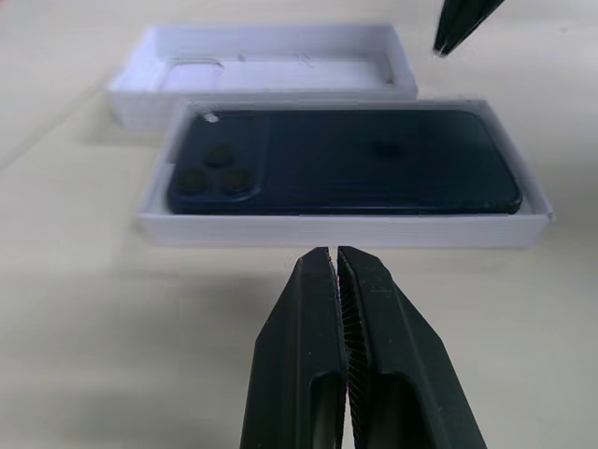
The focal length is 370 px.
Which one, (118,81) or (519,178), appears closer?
(519,178)

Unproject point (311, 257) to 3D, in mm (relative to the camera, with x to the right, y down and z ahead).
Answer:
(3, 7, 86)

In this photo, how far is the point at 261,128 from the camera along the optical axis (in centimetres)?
19.4

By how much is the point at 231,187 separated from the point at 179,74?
0.486 ft

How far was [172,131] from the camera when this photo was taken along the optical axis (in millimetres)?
204

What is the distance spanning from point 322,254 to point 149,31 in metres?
0.271

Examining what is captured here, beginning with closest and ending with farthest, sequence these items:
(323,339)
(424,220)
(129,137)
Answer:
(323,339) < (424,220) < (129,137)

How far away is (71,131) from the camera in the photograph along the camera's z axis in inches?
8.95

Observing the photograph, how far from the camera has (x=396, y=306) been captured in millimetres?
68

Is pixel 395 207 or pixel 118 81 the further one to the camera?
pixel 118 81

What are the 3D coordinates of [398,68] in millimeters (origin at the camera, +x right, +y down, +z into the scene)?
(69, -108, 252)

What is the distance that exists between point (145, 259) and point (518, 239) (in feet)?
0.536

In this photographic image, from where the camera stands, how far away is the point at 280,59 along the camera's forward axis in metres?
0.275

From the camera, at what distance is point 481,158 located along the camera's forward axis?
177 mm

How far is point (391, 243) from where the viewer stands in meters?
0.161

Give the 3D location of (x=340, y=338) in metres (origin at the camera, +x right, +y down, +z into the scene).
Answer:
(0.007, 0.019, 0.063)

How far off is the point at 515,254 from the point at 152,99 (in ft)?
0.698

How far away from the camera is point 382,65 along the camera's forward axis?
264 mm

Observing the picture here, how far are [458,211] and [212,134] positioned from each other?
12.5 centimetres

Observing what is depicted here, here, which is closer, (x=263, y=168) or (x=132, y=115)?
(x=263, y=168)

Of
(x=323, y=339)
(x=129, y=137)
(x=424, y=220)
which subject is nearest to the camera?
(x=323, y=339)

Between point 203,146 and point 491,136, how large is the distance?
148 mm

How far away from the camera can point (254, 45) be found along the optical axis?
0.283 metres
